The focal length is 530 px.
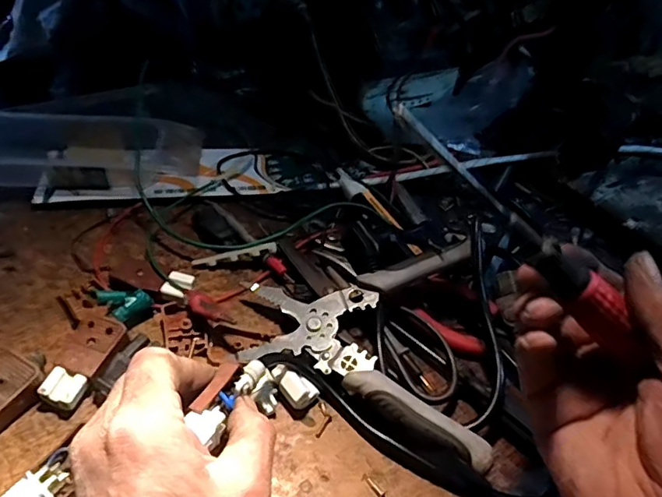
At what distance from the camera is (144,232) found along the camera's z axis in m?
0.450

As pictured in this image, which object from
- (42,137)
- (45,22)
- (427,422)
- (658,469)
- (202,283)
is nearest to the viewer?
(658,469)

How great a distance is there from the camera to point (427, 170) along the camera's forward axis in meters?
0.514

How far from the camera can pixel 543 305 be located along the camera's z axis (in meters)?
0.230

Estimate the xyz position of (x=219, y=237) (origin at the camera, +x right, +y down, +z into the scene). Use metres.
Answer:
(-0.091, -0.009, 0.433)

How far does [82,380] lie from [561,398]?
272 mm

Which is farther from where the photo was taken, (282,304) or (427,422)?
(282,304)

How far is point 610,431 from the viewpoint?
242 millimetres

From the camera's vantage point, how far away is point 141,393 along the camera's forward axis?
23.8 cm

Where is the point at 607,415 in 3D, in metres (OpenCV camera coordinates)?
(0.128, 0.078, 0.248)

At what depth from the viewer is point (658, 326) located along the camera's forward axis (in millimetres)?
224

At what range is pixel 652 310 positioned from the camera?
0.742 feet

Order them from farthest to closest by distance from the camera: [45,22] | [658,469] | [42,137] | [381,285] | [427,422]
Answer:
[45,22]
[42,137]
[381,285]
[427,422]
[658,469]

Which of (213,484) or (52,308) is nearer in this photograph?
(213,484)

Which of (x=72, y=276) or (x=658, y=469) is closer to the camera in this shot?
(x=658, y=469)

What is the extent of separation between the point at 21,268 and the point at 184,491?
267 mm

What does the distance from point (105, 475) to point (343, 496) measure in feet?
0.467

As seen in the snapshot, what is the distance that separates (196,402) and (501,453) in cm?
19.8

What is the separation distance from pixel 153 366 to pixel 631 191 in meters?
0.475

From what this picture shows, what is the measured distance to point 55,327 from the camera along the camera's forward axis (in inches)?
14.68

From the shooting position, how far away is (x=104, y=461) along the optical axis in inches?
8.84

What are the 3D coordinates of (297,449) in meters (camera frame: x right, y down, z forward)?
(-0.020, 0.123, 0.327)

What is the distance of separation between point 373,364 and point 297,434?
65 millimetres
